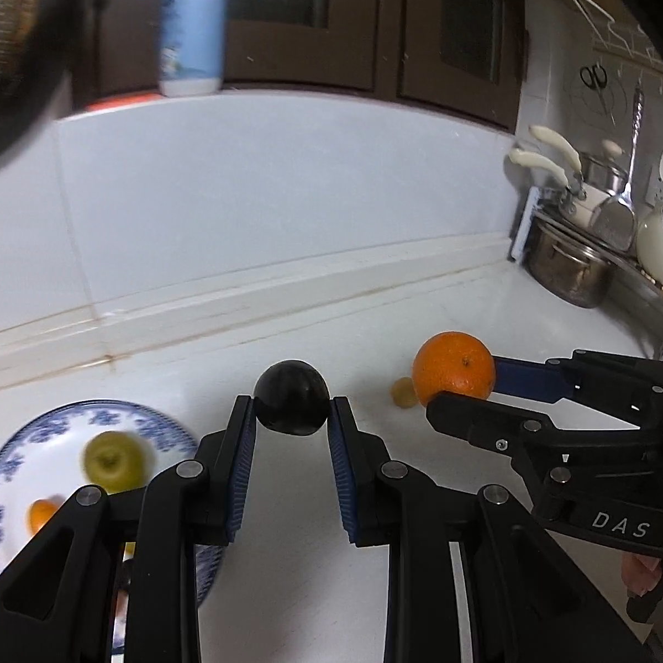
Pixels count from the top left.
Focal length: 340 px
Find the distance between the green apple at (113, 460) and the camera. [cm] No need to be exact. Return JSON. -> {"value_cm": 20}
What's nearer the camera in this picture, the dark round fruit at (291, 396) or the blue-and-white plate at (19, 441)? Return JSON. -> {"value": "dark round fruit"}
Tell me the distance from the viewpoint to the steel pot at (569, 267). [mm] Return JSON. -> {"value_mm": 455}
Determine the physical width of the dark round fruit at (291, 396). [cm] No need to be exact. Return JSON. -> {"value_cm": 3}
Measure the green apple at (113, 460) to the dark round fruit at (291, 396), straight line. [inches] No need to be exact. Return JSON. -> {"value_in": 6}
